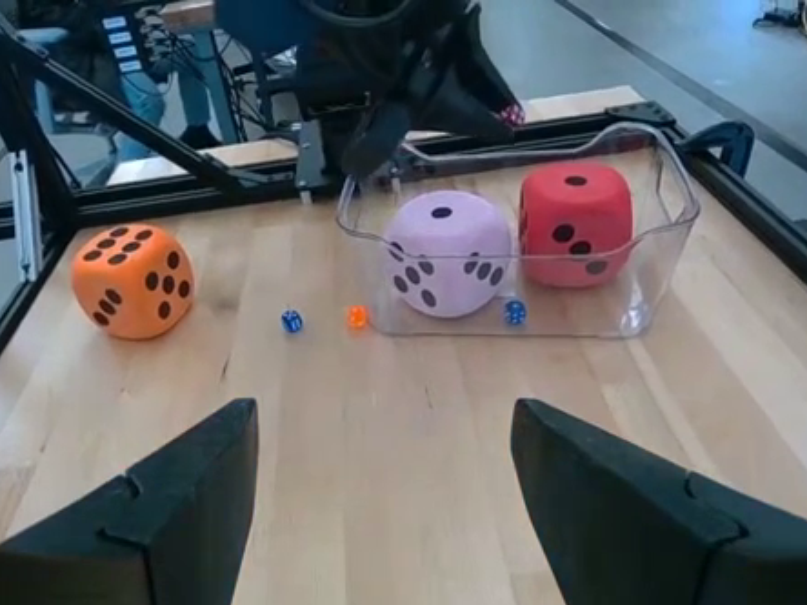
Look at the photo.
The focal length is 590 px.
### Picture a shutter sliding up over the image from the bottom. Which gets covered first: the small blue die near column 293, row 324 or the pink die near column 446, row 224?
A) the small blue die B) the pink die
A

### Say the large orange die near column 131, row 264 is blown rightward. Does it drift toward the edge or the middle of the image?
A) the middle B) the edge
A

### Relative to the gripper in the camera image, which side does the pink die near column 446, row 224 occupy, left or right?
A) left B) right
B

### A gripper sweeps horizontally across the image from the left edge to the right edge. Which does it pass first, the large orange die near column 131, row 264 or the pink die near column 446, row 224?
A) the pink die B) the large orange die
B

